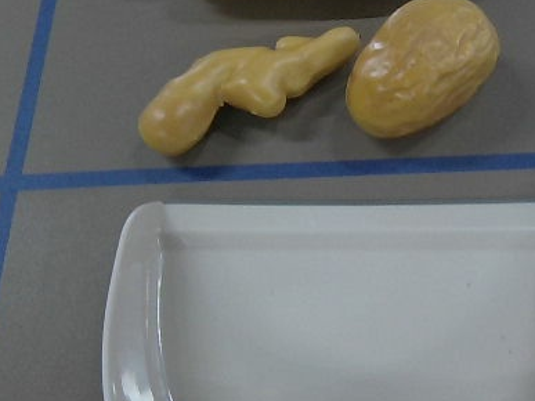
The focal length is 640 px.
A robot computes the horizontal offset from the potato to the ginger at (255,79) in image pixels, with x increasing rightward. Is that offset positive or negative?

negative

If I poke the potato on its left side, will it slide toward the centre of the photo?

no

